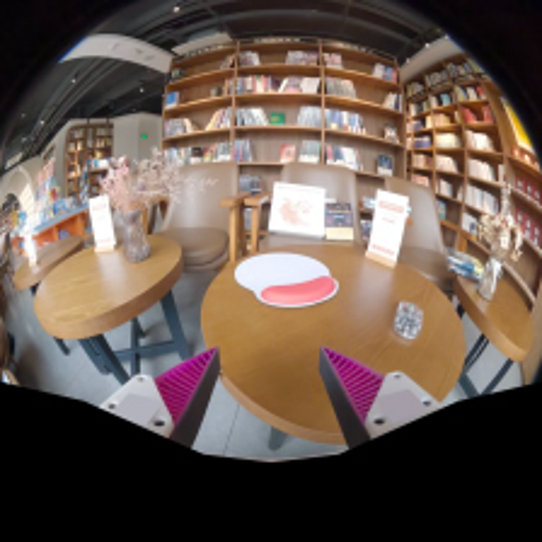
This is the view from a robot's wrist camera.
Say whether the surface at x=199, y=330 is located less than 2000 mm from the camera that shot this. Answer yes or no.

Yes

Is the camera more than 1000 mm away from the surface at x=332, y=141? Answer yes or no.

Yes

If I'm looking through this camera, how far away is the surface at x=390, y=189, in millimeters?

1071 mm

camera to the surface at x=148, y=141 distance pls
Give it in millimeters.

5175 mm

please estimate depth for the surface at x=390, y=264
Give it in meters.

0.582 m

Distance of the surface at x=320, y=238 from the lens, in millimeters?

1091 mm

